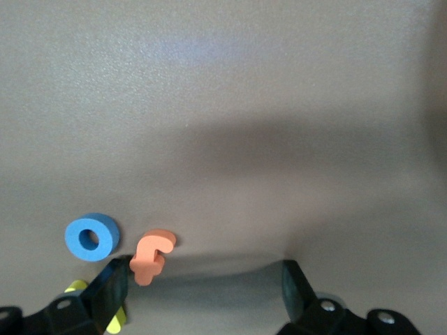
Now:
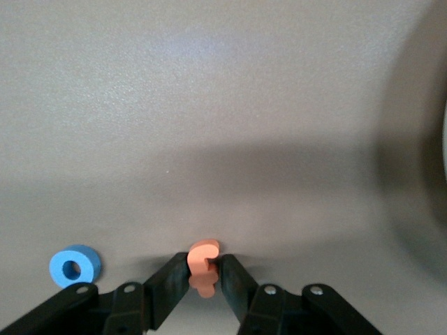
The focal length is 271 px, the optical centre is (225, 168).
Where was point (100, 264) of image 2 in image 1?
[119, 232]
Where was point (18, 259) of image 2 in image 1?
[32, 230]
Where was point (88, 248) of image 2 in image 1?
[105, 216]
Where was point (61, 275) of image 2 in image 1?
[78, 245]
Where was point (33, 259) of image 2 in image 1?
[48, 231]
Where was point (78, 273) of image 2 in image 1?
[96, 243]
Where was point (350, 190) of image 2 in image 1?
[396, 139]
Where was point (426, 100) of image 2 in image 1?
out of view
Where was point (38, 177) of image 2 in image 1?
[45, 140]
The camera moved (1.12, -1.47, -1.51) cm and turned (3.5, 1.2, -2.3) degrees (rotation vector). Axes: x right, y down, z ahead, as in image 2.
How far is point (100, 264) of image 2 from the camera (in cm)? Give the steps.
Match in image 1: (119, 232)
Lens distortion: small
Corrected for the turn = (119, 232) rotated by (-3.5, -1.2, 2.3) degrees = (108, 246)
Shift in y = 246 − 264 = -18 px
Pixels from centre = 246 − 168 = 78 px
Depth = (focal length × move down − pixels from centre × move ahead) / shift = (271 × (-1.47) − 78 × (-1.51)) / (-18) = (-398.37 − (-117.78)) / (-18) = -280.59 / (-18) = 15.6 cm
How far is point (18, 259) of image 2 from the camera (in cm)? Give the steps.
Match in image 1: (32, 230)
Lens distortion: small
Corrected for the turn = (32, 230) rotated by (-3.5, -1.2, 2.3) degrees = (17, 241)
Shift in y = 241 − 259 = -18 px
Pixels from centre = 241 − 168 = 73 px
Depth = (focal length × move down − pixels from centre × move ahead) / shift = (271 × (-1.47) − 73 × (-1.51)) / (-18) = (-398.37 − (-110.23)) / (-18) = -288.14 / (-18) = 16.0 cm
